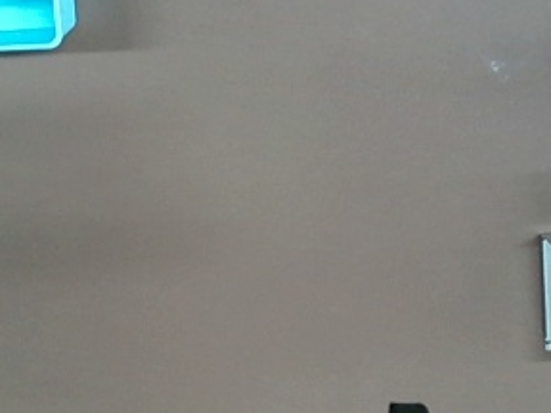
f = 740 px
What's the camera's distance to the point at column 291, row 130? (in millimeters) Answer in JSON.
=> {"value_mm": 548}
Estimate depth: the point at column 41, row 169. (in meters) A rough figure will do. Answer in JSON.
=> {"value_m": 0.55}
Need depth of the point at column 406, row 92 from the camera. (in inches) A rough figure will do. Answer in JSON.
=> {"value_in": 21}
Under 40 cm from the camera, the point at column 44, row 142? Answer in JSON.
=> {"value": false}
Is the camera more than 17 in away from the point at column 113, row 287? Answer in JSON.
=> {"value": true}
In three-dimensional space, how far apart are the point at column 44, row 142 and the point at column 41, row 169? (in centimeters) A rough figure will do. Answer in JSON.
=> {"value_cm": 2}
